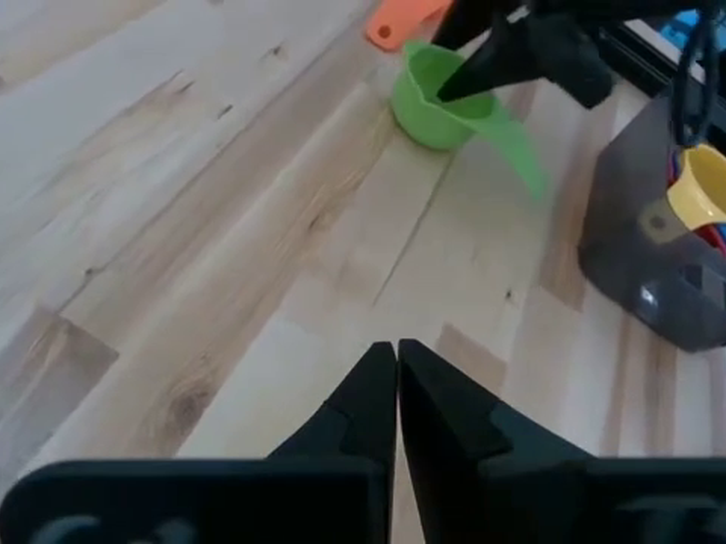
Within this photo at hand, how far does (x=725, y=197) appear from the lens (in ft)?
1.284

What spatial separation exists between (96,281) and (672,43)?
749mm

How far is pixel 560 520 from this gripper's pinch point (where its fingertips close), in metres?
0.070

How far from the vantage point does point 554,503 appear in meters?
0.041

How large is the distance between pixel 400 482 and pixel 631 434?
171mm

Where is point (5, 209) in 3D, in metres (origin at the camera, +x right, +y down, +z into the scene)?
(-0.164, -0.029, 0.218)

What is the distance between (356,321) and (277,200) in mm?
84

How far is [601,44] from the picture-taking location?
564 mm

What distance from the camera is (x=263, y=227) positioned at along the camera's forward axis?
27.2 centimetres

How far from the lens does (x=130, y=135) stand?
0.264 m

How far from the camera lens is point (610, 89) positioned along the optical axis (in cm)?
28.4

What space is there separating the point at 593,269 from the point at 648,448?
0.409 feet

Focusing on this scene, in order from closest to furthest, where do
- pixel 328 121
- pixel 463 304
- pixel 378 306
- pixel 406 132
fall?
1. pixel 378 306
2. pixel 463 304
3. pixel 328 121
4. pixel 406 132

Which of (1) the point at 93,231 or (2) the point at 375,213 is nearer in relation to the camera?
(1) the point at 93,231

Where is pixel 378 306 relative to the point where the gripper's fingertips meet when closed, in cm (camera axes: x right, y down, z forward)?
(0.2, -0.1, 16.9)

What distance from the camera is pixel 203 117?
290 millimetres

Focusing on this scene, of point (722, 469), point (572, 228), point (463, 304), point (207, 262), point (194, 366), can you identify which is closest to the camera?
point (722, 469)

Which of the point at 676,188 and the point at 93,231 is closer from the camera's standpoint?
the point at 93,231

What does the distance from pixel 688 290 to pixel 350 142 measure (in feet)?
0.824

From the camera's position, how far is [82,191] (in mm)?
238

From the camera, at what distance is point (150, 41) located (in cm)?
30.1

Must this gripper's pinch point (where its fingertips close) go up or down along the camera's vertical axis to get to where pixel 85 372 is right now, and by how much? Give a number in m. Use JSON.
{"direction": "down", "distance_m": 0.022}

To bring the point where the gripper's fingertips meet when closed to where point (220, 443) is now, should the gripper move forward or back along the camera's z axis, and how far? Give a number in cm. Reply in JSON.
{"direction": "forward", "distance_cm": 10.1}

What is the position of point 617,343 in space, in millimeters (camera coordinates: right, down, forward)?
(179, 51, 347)

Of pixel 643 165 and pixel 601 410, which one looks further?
pixel 643 165

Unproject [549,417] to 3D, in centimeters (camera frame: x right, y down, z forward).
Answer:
(11.0, 8.6, 29.1)

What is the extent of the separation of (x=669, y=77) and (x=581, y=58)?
413 mm
